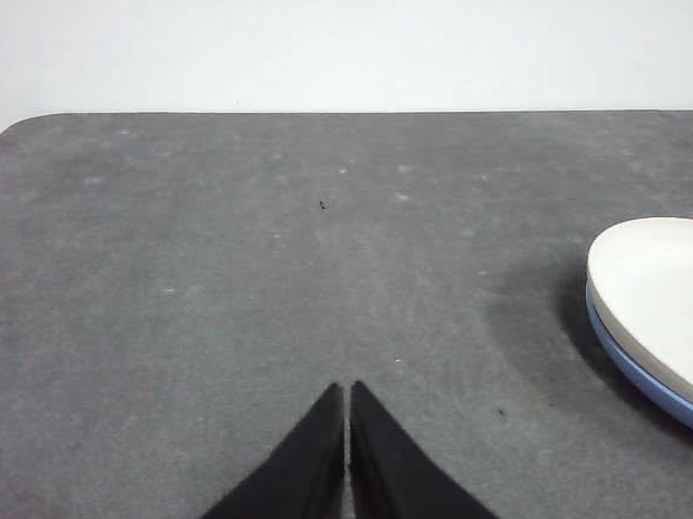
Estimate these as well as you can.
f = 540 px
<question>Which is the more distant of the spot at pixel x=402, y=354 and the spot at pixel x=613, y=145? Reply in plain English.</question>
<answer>The spot at pixel x=613, y=145.</answer>
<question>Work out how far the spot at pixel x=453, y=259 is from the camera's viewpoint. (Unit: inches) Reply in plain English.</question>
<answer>That's 16.3 in.</answer>
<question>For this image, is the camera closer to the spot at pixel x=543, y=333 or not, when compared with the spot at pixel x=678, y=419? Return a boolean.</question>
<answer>False</answer>
